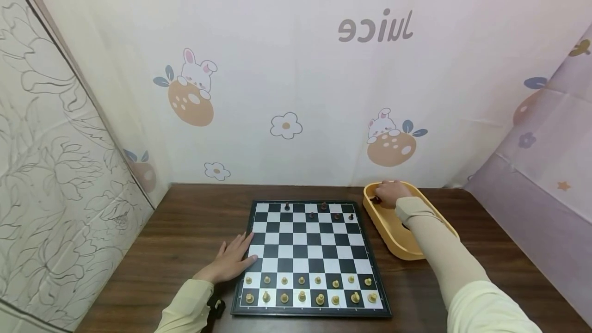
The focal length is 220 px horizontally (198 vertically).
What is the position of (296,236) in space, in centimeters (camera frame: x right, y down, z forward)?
(2.1, 19.9, 55.6)

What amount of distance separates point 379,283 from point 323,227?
0.181 meters

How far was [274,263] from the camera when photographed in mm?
500

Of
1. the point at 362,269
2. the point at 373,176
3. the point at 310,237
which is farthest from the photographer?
the point at 373,176

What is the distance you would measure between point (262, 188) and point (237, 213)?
0.420ft

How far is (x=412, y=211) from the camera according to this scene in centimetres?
45.1

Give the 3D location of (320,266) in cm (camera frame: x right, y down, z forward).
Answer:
(7.3, 25.3, 49.5)

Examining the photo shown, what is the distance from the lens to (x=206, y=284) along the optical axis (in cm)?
38.9

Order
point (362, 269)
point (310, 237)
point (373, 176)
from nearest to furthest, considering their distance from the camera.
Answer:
1. point (362, 269)
2. point (310, 237)
3. point (373, 176)

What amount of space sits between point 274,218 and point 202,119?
1.169ft

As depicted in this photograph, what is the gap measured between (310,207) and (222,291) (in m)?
0.311

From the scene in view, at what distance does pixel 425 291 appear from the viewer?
458mm

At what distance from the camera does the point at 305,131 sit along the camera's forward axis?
59.1 cm

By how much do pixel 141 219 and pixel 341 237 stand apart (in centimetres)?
55.0

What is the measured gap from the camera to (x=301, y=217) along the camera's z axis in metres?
0.603

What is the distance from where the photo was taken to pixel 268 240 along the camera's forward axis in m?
0.548

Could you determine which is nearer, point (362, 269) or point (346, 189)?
point (362, 269)

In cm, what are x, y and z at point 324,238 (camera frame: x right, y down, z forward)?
(9.2, 20.3, 54.9)

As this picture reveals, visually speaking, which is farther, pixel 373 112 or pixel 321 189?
pixel 321 189

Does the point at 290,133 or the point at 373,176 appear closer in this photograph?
the point at 290,133

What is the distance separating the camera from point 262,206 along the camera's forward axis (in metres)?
0.635

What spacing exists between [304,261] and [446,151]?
521 mm

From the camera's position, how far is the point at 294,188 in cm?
71.1
